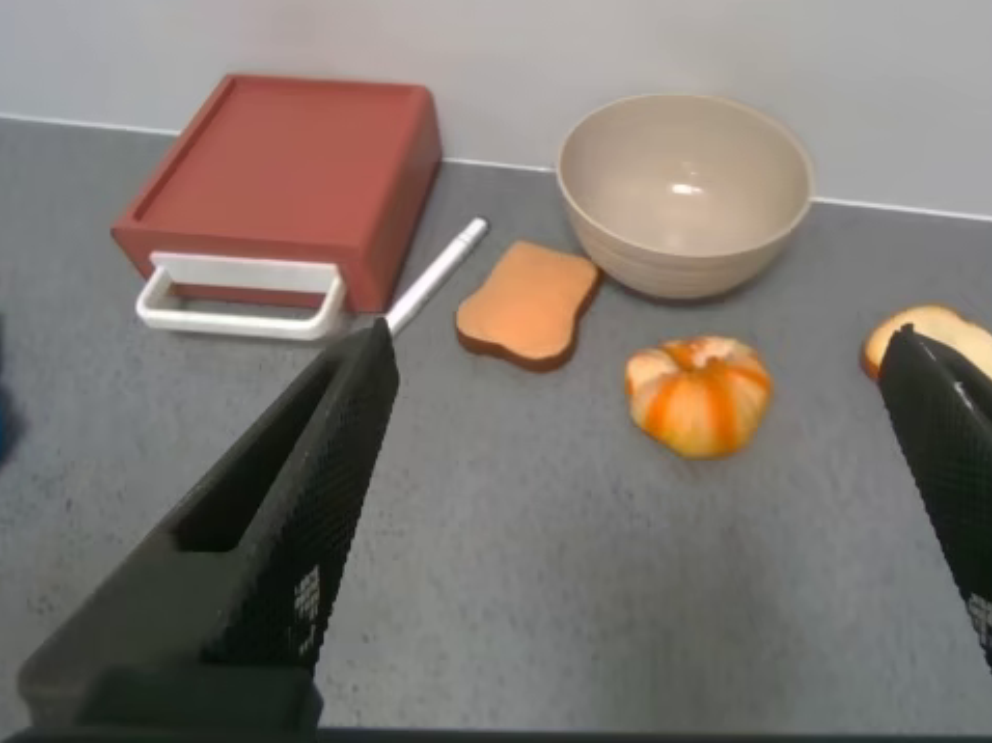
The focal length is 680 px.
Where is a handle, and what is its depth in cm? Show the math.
Position in the image: (179, 268)
Edges: (143, 290), (342, 303)
Apparent size = √((342 - 143)² + (303 - 290)²) = 199 px
True size ≈ 15.5 cm
Depth = focal length · true size / apparent size = 680 · 15.5 / 199 = 53.0 cm
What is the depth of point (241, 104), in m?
0.602
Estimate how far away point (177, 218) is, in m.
0.512
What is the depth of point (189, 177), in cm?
54.3
